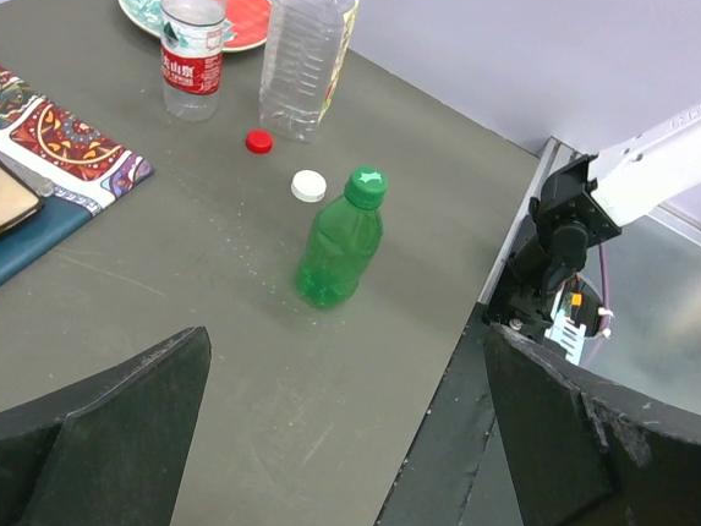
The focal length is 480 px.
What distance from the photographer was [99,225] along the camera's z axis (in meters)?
0.460

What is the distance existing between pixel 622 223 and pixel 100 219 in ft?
1.642

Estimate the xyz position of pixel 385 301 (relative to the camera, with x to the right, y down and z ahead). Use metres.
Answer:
(0.037, 0.041, 0.505)

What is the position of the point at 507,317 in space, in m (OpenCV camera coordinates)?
(0.171, 0.060, 0.524)

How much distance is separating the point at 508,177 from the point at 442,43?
24.6 cm

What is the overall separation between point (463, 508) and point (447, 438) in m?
0.059

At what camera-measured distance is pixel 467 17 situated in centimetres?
71.7

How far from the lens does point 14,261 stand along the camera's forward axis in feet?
1.332

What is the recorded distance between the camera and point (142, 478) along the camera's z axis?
102mm

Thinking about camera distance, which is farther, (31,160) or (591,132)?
(591,132)

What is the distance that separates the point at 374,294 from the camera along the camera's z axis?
19.95 inches

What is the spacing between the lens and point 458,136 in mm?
715

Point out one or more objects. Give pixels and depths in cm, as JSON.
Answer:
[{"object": "green cap", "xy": [366, 186], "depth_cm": 36.2}]

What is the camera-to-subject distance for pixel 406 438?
425mm

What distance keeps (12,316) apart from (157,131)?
10.31 inches

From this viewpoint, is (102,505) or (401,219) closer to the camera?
(102,505)

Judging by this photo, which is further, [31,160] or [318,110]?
[318,110]

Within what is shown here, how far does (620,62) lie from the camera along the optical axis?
2.214 feet
